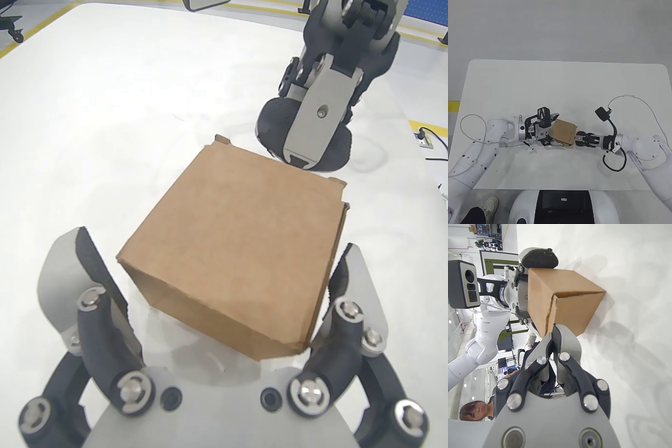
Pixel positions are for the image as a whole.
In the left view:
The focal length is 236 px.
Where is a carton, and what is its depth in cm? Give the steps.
Location: (239, 237)
Opposite edges: (148, 214), (326, 281)
Size in the image = sqrt((326 - 148)**2 + (281 - 214)**2) = 190 px
Real size ~ 8.3 cm
Distance = focal length * real size / size in the image = 236 * 8.3 / 190 = 10.3 cm
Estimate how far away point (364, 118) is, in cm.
30.6
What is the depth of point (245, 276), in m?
0.094
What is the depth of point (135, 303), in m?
0.162
